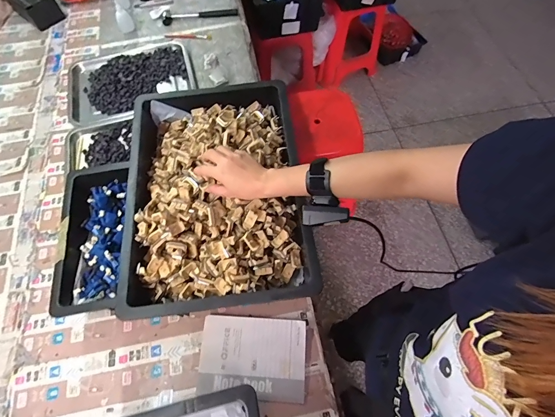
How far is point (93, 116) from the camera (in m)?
0.948
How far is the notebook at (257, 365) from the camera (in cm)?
59.7
